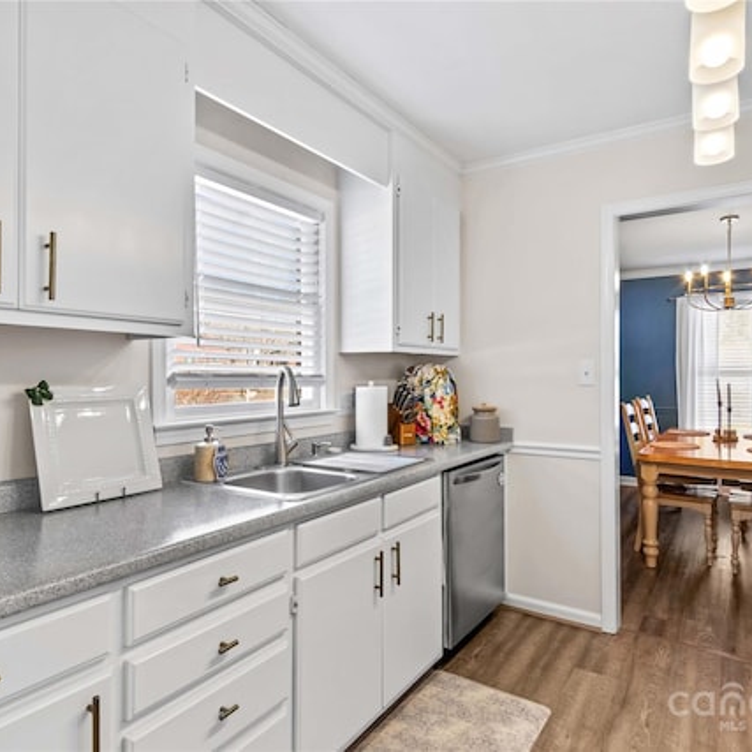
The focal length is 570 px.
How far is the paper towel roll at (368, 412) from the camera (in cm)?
262.5
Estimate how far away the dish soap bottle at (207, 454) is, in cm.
187.3
